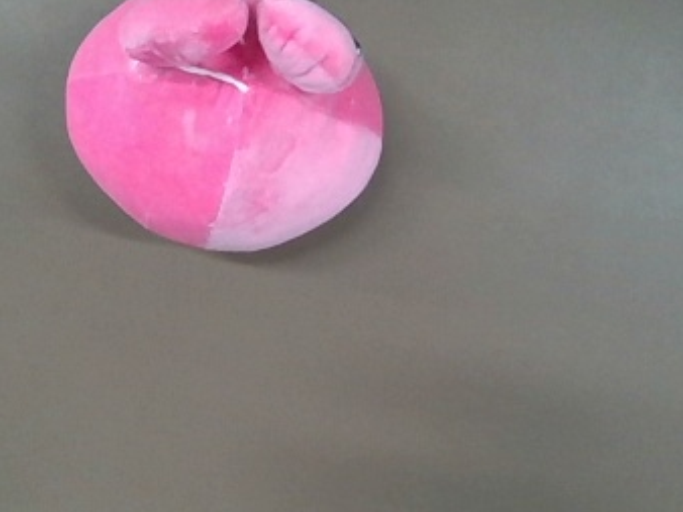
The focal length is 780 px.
From this vantage point, how far off is the point at (617, 365) in inches?
23.5 in
Out of the point at (253, 90) and the point at (213, 306), which is closer in?
the point at (253, 90)
Please estimate how far the point at (570, 330) lies from the point at (502, 15). Give it in inches.
9.0 in
Determine the distance from the point at (213, 306) to the point at (488, 413). Give it in inches.
8.6 in
Is the point at (502, 15) nearer than 10 in to the camera or not? Write 1 for yes and 0 for no.
0
Need depth of the point at (488, 413) from the camera. Give it in inches.
23.3 in
The point at (265, 298) is less than 40 in from camera, true? Write 1 for yes and 0 for no.
1
